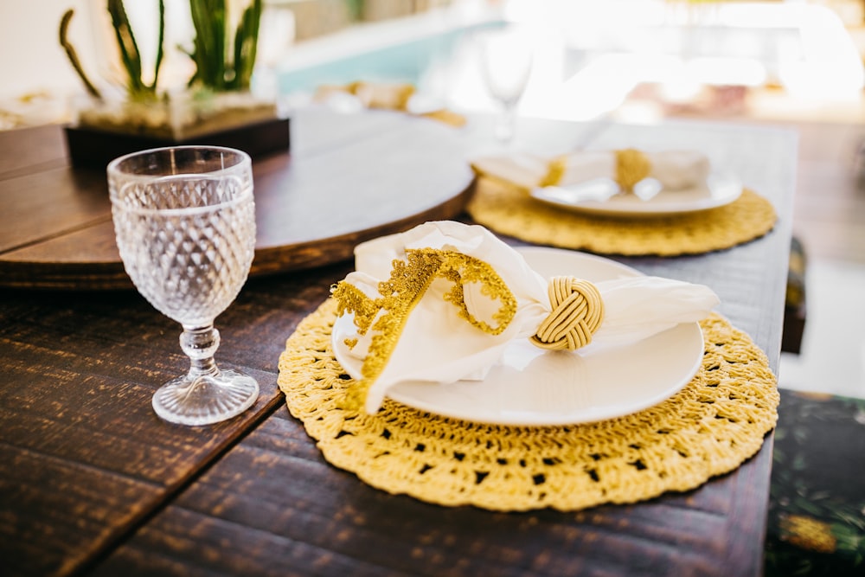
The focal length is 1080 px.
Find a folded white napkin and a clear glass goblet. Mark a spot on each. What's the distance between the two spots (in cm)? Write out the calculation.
Folded white napkin: at (486, 297), depth ≈ 75.4 cm
Clear glass goblet: at (188, 260), depth ≈ 69.9 cm
Gap in the image plane ≈ 19.7 cm
Depth gap = 75.4 − 69.9 = 5.5 cm
Total distance = √(gap in the image plane² + depth gap²) = √(19.7² + 5.5²) = 20.5 cm
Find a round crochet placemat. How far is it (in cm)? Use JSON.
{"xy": [538, 451], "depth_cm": 69.5}
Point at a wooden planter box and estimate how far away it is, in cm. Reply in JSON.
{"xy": [174, 129], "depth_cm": 124.5}
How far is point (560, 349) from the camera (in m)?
0.78
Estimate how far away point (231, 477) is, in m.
0.68
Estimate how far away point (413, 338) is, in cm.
72.9
